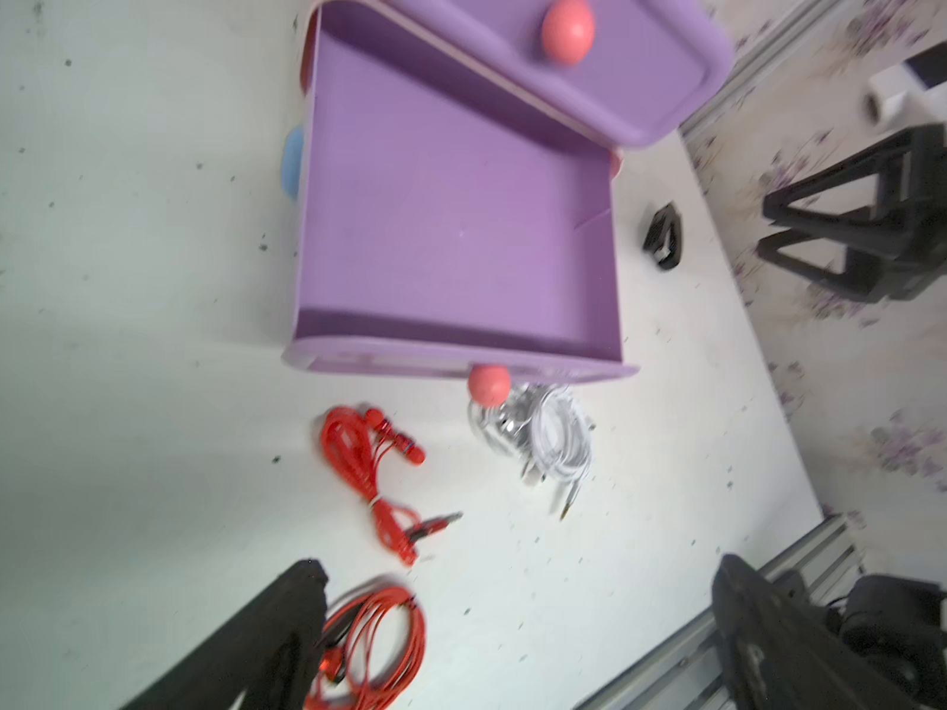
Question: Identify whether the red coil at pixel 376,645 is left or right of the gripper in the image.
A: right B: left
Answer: B

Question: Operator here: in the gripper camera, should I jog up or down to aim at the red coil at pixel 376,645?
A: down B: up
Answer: A

